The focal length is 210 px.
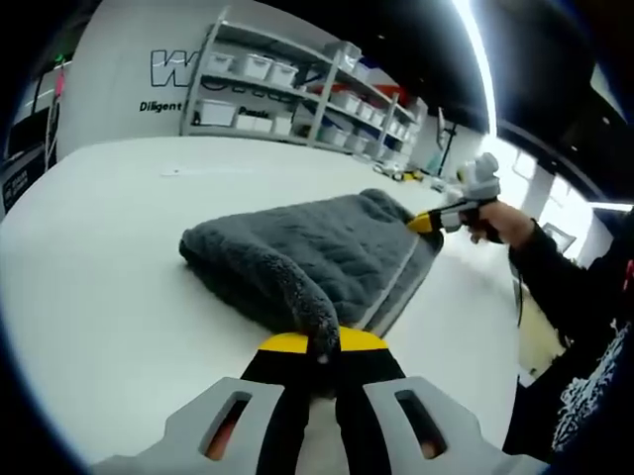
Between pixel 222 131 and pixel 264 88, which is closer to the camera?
pixel 222 131

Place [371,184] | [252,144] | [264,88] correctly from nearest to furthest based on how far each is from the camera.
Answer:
1. [371,184]
2. [252,144]
3. [264,88]

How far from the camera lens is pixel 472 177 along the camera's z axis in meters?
0.252

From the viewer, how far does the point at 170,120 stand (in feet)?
5.482

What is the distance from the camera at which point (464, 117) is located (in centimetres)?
393.3

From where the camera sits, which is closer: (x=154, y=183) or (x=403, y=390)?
(x=403, y=390)

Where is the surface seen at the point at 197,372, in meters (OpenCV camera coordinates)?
(-0.069, 0.076, 0.085)

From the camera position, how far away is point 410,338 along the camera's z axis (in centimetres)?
15.0

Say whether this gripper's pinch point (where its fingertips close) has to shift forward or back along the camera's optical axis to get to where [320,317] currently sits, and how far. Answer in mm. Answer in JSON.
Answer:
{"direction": "back", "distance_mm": 29}

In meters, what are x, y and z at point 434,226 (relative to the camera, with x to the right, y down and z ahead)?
(0.190, -0.018, 0.312)

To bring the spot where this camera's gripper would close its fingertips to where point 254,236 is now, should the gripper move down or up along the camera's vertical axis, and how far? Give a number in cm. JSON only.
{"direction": "up", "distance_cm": 5.1}

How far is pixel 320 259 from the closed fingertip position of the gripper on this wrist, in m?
0.048

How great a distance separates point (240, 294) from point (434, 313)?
0.613 ft

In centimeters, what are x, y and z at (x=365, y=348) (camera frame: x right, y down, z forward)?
(2.0, 5.0, 8.4)

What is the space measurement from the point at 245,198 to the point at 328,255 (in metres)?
0.196

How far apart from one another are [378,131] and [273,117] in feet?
7.931

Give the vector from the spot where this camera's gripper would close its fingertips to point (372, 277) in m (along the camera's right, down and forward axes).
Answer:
(0.045, -0.018, 0.038)

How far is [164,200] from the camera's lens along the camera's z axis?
0.760 feet

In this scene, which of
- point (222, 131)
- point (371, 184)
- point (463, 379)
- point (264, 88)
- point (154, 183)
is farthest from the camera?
point (264, 88)

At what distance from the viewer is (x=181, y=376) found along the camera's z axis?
7.8 cm

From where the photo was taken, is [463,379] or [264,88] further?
[264,88]

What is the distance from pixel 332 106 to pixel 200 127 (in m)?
1.677

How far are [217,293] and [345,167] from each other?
835mm

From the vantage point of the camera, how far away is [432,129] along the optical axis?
461.3 centimetres

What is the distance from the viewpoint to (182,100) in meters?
1.628

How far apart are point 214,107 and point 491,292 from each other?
2.457 metres

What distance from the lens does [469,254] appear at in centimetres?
38.5
